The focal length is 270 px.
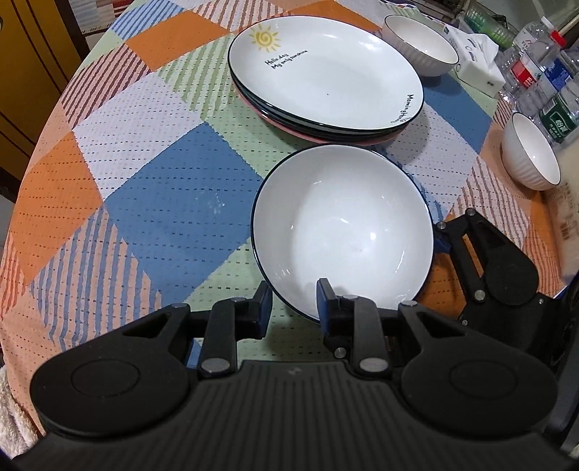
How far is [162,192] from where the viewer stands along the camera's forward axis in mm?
211

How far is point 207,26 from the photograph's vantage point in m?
0.303

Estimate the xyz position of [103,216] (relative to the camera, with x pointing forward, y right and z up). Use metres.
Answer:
(0.195, -0.165, 0.007)

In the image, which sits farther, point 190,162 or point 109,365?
point 190,162

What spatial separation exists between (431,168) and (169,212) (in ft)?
0.868

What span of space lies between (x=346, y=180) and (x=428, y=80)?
283mm

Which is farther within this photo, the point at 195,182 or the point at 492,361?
the point at 195,182

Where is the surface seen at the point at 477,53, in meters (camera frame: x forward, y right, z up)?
(0.312, 0.320, 0.294)

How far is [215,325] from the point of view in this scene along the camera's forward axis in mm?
82

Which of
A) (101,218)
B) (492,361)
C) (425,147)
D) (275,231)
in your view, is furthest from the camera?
(425,147)

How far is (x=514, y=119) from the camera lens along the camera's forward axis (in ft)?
0.835

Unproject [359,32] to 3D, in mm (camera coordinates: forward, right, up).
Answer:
(266, 83, 237)

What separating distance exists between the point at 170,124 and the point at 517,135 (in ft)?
1.326

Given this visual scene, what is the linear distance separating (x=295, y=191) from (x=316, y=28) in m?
0.240

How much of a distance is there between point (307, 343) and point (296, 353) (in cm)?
1.1

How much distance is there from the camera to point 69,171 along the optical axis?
0.201 m

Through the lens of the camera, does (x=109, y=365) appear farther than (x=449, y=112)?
No

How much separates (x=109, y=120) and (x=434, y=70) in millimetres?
399

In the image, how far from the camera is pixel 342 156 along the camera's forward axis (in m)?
0.179

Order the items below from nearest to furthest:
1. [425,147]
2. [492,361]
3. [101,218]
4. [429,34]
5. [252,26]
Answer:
1. [492,361]
2. [101,218]
3. [252,26]
4. [425,147]
5. [429,34]

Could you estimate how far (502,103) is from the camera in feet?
1.185

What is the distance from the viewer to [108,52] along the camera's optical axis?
0.871 ft

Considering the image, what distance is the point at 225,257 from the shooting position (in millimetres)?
202
